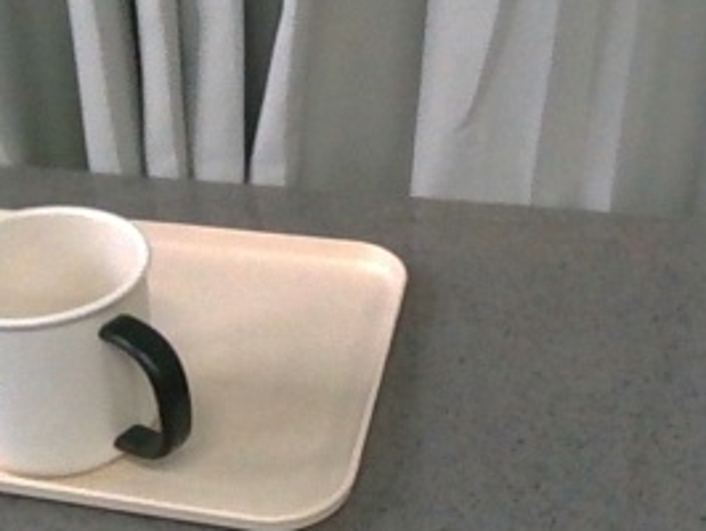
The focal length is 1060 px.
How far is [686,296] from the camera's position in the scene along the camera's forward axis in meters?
0.589

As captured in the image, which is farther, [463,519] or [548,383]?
[548,383]

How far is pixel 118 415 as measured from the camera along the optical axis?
43.6 centimetres

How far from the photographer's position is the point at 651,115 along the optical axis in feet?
2.082

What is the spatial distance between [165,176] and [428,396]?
0.948 feet

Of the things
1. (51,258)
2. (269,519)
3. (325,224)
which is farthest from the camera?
(325,224)

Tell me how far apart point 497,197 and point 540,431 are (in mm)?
227

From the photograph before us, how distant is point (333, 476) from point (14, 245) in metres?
0.178

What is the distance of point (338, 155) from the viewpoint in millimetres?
693

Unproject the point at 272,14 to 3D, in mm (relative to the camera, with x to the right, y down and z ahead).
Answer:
(-49, -152, 644)

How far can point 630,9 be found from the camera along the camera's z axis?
1.937 ft

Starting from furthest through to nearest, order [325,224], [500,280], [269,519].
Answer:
[325,224], [500,280], [269,519]

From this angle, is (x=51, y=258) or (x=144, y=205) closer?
(x=51, y=258)

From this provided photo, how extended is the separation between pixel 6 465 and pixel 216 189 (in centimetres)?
29.0

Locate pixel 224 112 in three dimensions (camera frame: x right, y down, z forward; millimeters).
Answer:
(-82, -97, 676)

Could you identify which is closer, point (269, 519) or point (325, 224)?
point (269, 519)

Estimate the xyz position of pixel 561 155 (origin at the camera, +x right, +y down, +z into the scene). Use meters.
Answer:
(0.126, -0.067, 0.647)

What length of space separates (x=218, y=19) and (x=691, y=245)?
12.33 inches

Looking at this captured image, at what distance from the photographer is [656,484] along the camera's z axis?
45.2cm

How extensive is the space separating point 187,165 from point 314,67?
11.7 centimetres

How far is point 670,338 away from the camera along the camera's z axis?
551 mm

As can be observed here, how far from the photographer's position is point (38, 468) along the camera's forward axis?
44.8cm

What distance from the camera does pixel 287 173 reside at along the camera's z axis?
699mm
